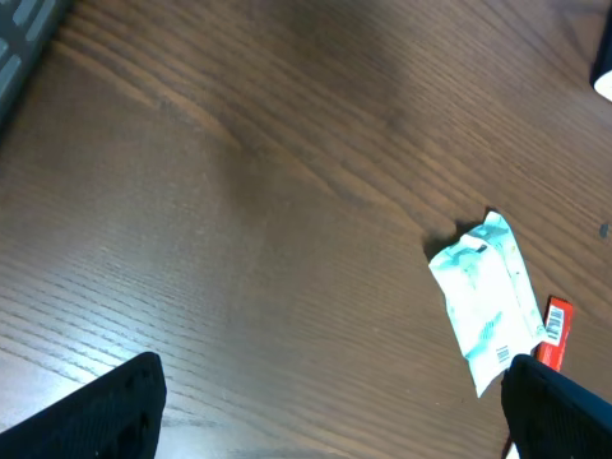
- Which one's further back, the spot at pixel x=569, y=171 or the spot at pixel x=249, y=301?
- The spot at pixel x=569, y=171.
- So how far is the spot at pixel x=47, y=107 from the spot at pixel x=41, y=357? Round it.
- 16 centimeters.
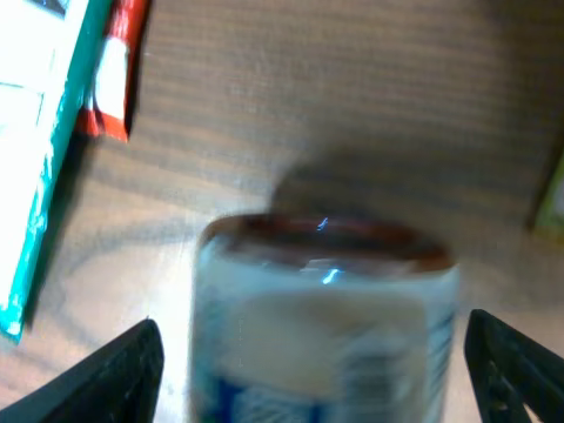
- Which one's further back, the spot at pixel x=430, y=121 or the spot at pixel x=158, y=123?
- The spot at pixel x=158, y=123.
- So how far is the spot at pixel x=430, y=121 from the spot at pixel x=103, y=308? Round it.
- 14 centimeters.
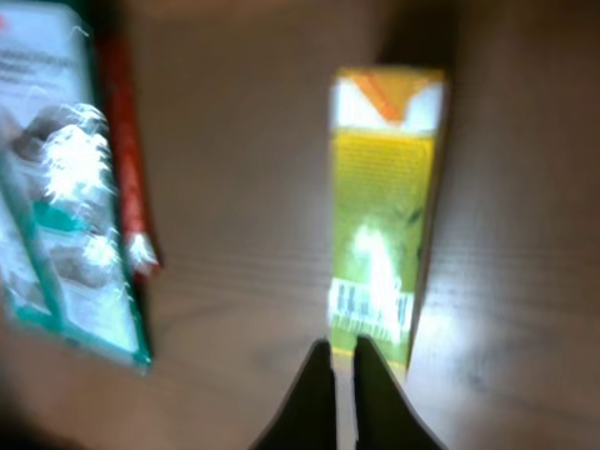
- Which one's further back, the spot at pixel x=556, y=68 or the spot at pixel x=320, y=171?
- The spot at pixel x=320, y=171.
- So how far is the spot at pixel x=88, y=303 from the spot at pixel x=460, y=49? Round it.
- 29 centimeters.
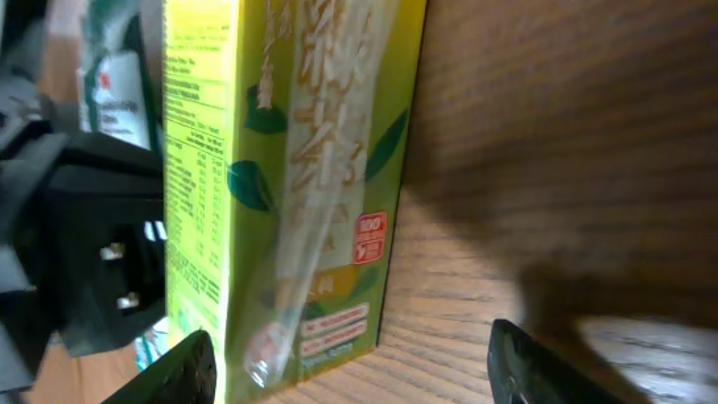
- So how far is the spot at pixel x=584, y=222 from the spot at pixel x=498, y=15? Round it.
- 5 centimeters.
